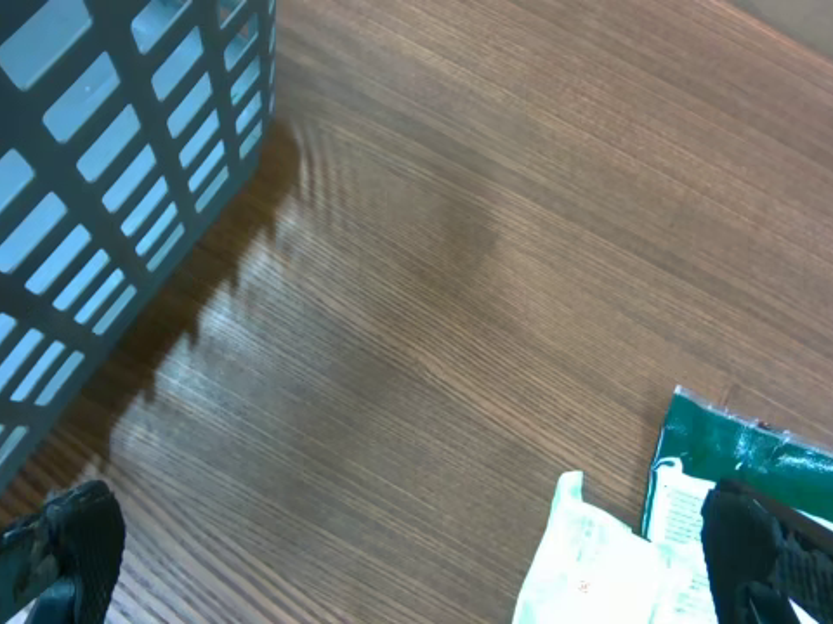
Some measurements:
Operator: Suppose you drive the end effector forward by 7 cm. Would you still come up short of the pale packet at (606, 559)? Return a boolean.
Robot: true
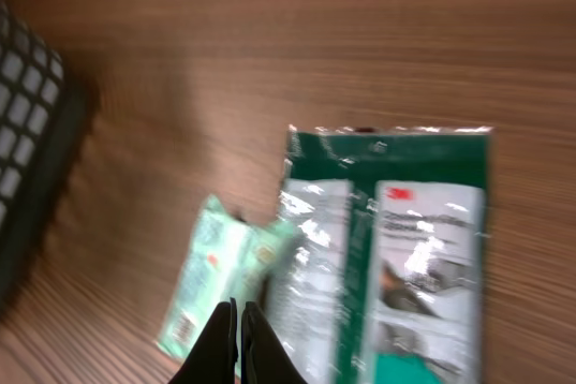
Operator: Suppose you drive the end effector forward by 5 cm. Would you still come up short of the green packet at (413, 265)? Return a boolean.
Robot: true
